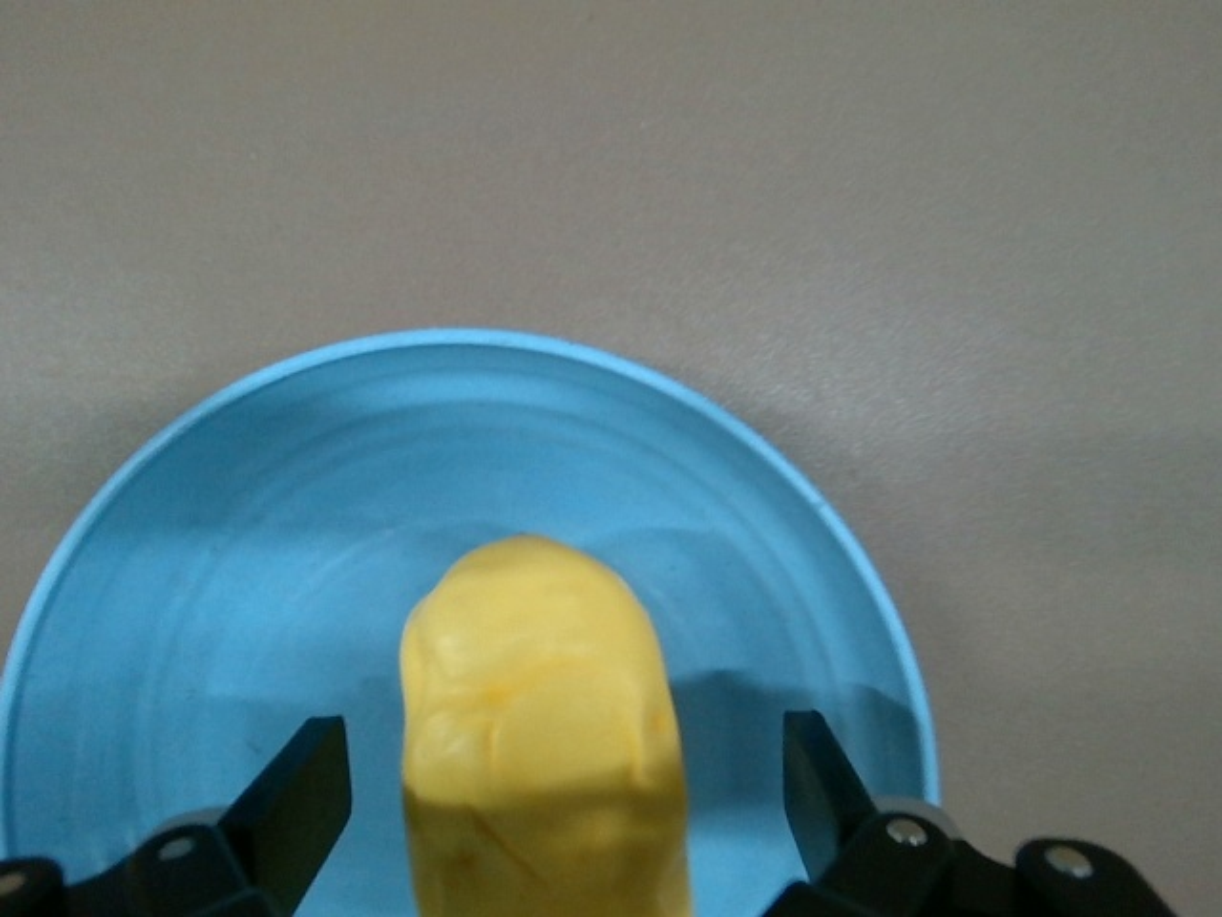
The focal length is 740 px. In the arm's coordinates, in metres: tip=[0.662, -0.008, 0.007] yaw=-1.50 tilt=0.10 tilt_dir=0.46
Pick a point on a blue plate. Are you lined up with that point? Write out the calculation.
Blue plate: pixel (226, 597)
Where the gripper would land: (566, 730)
Gap right in the image ≈ -0.078 m
Gap up in the image ≈ 0.031 m
Image right, in the arm's axes = (cos(yaw), sin(yaw)) = (cos(-1.50), sin(-1.50)) = (0.071, -0.997)
Image up, in the arm's axes = (-sin(yaw), cos(yaw)) = (0.997, 0.071)
Move = gap right × image right + gap up × image up = -0.078 × (0.071, -0.997) + 0.031 × (0.997, 0.071) = (0.025, 0.080) m
New position = tip + move = (0.662, -0.008) + (0.025, 0.080) = (0.687, 0.072) m
Length of the move = √(0.025² + 0.080²) = 0.084 m
Lined up (within 0.02 m)? 0.084 ≥ 0.02, so no
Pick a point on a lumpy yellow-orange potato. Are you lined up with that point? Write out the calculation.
Lumpy yellow-orange potato: pixel (545, 793)
Where the gripper would land: (566, 730)
Gap right in the image ≈ 0.000 m
Gap up in the image ≈ 0.005 m (as if seen from straight overhead; perspective puts the point's pixel below the landing spot)
Image right, in the arm's axes = (cos(yaw), sin(yaw)) = (cos(-1.50), sin(-1.50)) = (0.071, -0.997)
Image up, in the arm's axes = (-sin(yaw), cos(yaw)) = (0.997, 0.071)
Move = gap right × image right + gap up × image up = 0.000 × (0.071, -0.997) + 0.005 × (0.997, 0.071) = (0.005, 0.000) m
New position = tip + move = (0.662, -0.008) + (0.005, 0.000) = (0.667, -0.008) m
Length of the move = √(0.005² + 0.000²) = 0.005 m
Lined up (within 0.02 m)? 0.005 < 0.02, so yes
